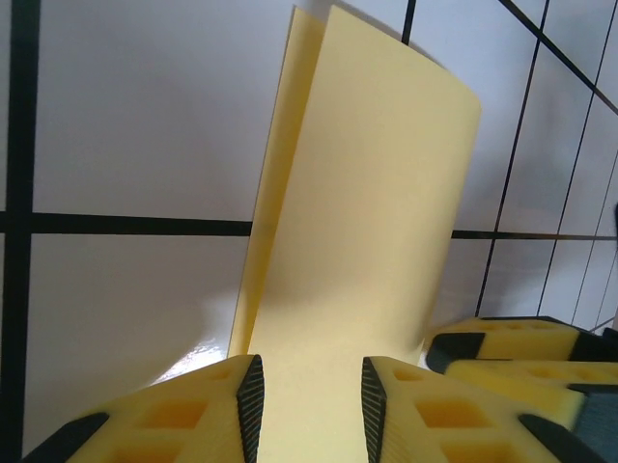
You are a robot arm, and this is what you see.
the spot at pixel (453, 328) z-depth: 0.173 m
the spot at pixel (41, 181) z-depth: 0.070 m
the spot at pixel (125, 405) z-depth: 0.068 m
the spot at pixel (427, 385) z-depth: 0.074 m
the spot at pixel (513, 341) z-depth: 0.162 m
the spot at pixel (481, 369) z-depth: 0.126 m
